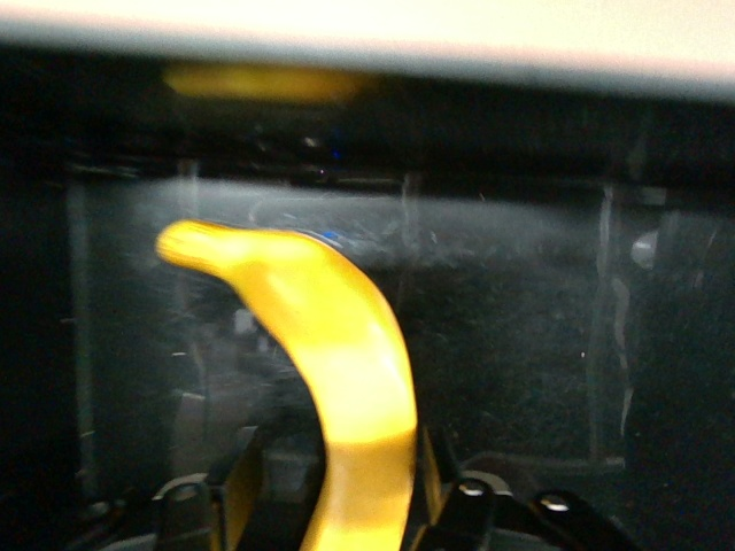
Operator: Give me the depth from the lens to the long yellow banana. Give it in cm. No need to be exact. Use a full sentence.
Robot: The depth of the long yellow banana is 15 cm.
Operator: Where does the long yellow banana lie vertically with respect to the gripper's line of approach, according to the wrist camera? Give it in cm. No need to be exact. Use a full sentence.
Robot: The up/down offset of the long yellow banana from the tool axis, in the gripper's frame, is 5 cm up.
